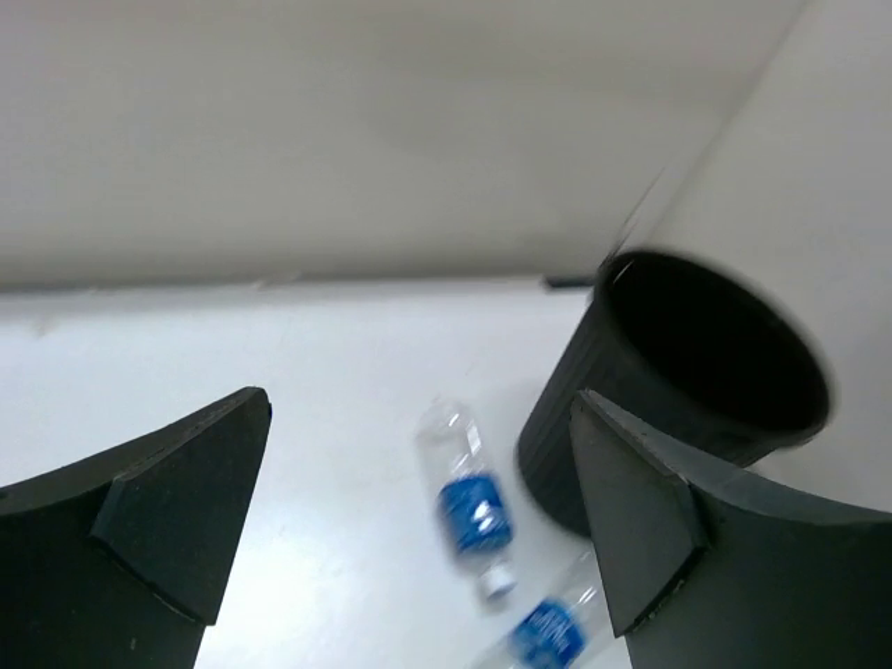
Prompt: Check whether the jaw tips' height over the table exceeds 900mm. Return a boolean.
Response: False.

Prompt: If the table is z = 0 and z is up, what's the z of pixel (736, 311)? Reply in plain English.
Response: Measured up from the table, pixel (736, 311) is at 239mm.

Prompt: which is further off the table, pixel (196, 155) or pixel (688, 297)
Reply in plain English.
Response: The one that's higher is pixel (688, 297).

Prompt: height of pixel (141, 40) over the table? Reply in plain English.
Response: Relative to the table, the height of pixel (141, 40) is 303mm.

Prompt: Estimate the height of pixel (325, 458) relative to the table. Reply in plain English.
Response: Measured up from the table, pixel (325, 458) is at 0mm.

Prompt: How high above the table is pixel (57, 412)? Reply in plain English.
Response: Measured up from the table, pixel (57, 412) is at 0mm.

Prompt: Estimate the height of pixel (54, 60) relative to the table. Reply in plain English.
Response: Pixel (54, 60) is 274mm above the table.

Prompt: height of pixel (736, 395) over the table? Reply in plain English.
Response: Relative to the table, the height of pixel (736, 395) is 179mm.

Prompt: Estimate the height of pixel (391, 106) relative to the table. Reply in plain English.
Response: Pixel (391, 106) is 261mm above the table.

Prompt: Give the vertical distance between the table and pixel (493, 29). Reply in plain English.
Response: Pixel (493, 29) is 361mm above the table.

